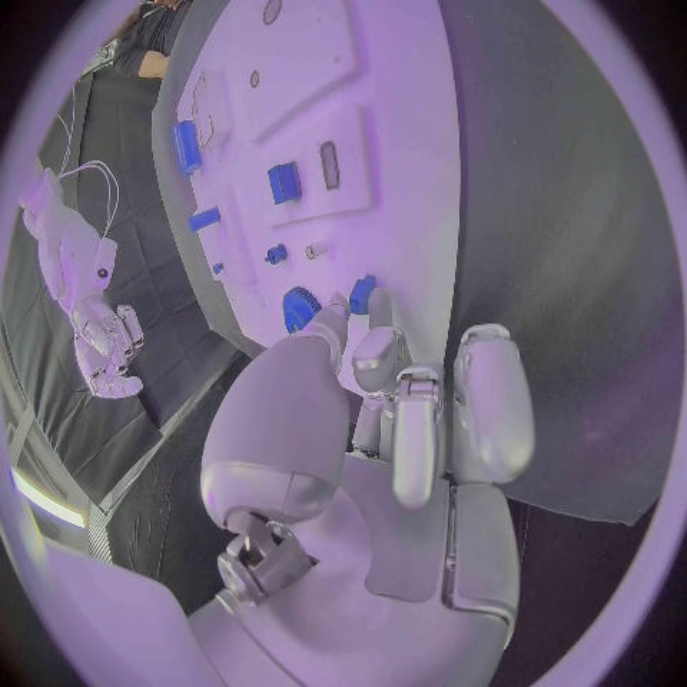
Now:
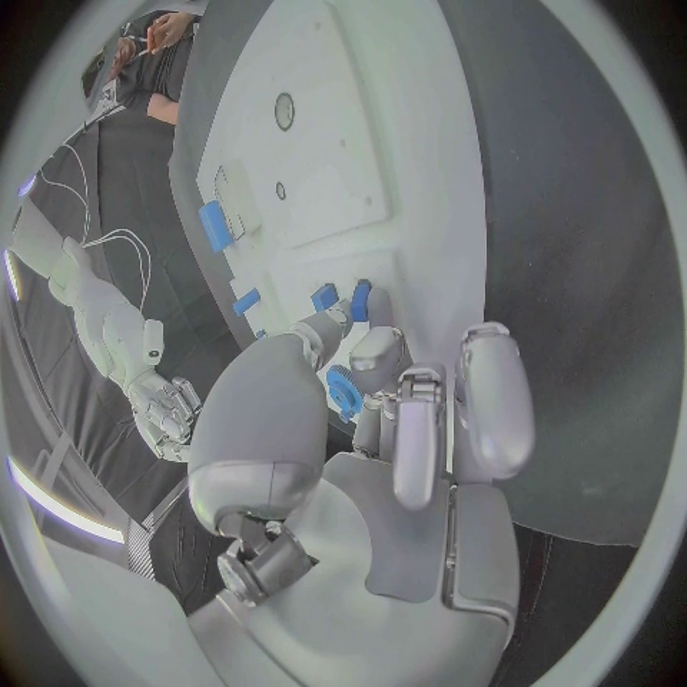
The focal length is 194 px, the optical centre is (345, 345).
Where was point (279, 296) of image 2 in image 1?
[240, 213]
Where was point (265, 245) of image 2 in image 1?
[232, 152]
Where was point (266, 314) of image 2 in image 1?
[226, 240]
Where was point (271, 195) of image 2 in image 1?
[245, 88]
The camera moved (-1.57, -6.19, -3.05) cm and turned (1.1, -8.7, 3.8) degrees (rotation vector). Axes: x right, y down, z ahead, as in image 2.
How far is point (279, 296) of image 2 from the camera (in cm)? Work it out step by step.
In image 1: (240, 213)
Lens distortion: too large to triangulate
Estimated depth ≈ 23.6 cm
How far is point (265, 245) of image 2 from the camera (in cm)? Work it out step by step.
In image 1: (232, 152)
Lens distortion: too large to triangulate
Estimated depth ≈ 19.7 cm
